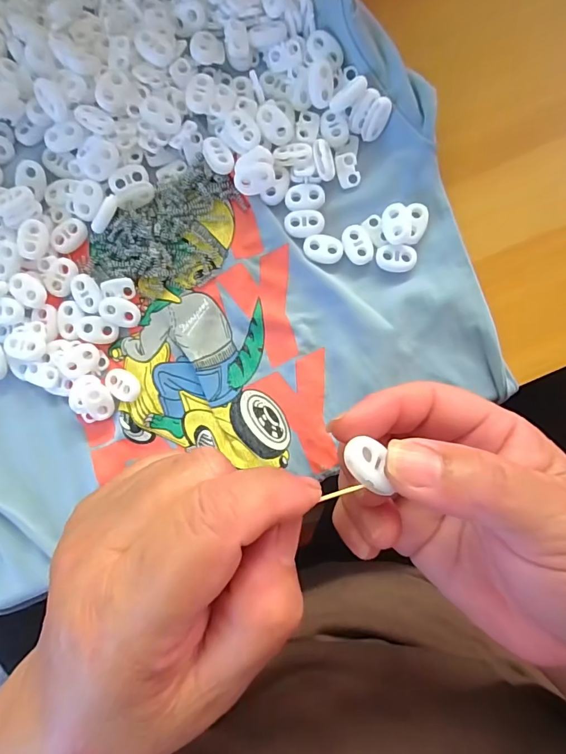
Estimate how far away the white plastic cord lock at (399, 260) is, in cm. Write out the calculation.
Endpoints: (375, 259), (417, 259)
Physical span ≈ 2.3 cm
Span in the image = 417 − 375 = 42 px
Focal length ≈ 430 px
Depth = focal length × physical span / span in the image = 430 × 2.3 / 42 = 23.5 cm
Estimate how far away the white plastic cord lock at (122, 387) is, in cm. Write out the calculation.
Endpoints: (105, 385), (140, 385)
Physical span ≈ 1.9 cm
Span in the image = 140 − 105 = 35 px
Depth = focal length × physical span / span in the image = 430 × 1.9 / 35 = 23.3 cm
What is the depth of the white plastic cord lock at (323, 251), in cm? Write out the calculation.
Endpoints: (302, 249), (343, 249)
Physical span ≈ 2.3 cm
Span in the image = 343 − 302 = 41 px
Depth = focal length × physical span / span in the image = 430 × 2.3 / 41 = 24.1 cm
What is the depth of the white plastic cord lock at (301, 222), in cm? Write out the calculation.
Endpoints: (283, 224), (324, 224)
Physical span ≈ 2.3 cm
Span in the image = 324 − 283 = 41 px
Depth = focal length × physical span / span in the image = 430 × 2.3 / 41 = 24.1 cm
